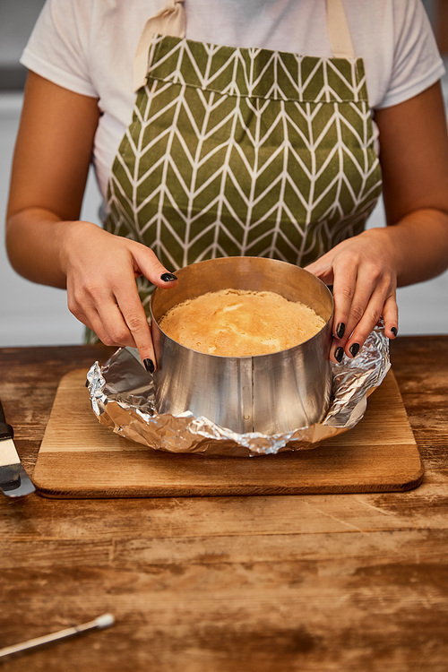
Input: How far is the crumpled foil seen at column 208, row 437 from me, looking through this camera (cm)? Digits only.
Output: 84.9
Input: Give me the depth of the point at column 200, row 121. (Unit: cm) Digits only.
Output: 109.5
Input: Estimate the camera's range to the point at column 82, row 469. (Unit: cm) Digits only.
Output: 88.4
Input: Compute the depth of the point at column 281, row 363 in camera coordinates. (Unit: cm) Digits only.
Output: 84.2
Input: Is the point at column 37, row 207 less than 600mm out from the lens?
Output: nope
